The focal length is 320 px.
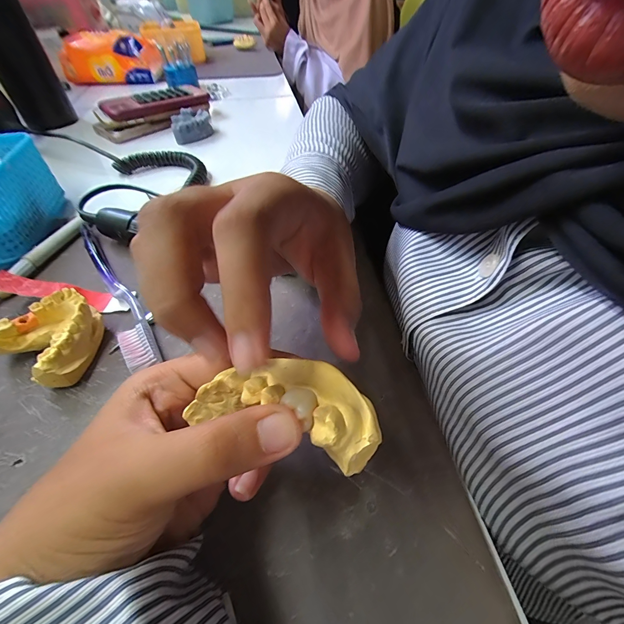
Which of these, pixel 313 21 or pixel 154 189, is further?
pixel 313 21

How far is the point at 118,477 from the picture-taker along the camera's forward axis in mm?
90

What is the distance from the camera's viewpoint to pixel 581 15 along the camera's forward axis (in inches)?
2.41

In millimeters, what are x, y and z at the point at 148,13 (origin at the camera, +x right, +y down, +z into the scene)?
(-553, -1008, 1064)

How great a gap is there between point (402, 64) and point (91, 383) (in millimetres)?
312

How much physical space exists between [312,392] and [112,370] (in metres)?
0.161

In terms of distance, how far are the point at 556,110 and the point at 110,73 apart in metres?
0.780

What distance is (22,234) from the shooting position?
265mm

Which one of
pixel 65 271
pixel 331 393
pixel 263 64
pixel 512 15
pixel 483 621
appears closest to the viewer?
pixel 331 393

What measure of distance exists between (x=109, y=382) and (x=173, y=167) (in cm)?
30.1

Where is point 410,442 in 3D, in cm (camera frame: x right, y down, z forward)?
(5.2, 6.9, 16.8)

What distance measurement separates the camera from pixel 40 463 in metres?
0.164

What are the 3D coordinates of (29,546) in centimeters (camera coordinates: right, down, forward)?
(-7.9, 6.6, 8.8)

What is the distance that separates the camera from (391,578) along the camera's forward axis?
0.133 metres

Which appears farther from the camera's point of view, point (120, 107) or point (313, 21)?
point (313, 21)

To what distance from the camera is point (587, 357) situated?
12.5 centimetres

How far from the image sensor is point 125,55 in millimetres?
589

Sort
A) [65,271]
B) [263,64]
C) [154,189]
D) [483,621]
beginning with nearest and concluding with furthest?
1. [483,621]
2. [65,271]
3. [154,189]
4. [263,64]

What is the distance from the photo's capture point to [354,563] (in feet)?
0.449

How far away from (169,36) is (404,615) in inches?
39.02

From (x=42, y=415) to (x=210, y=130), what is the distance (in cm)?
42.1

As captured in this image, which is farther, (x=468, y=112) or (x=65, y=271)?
(x=65, y=271)

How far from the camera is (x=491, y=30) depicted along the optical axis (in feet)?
0.496
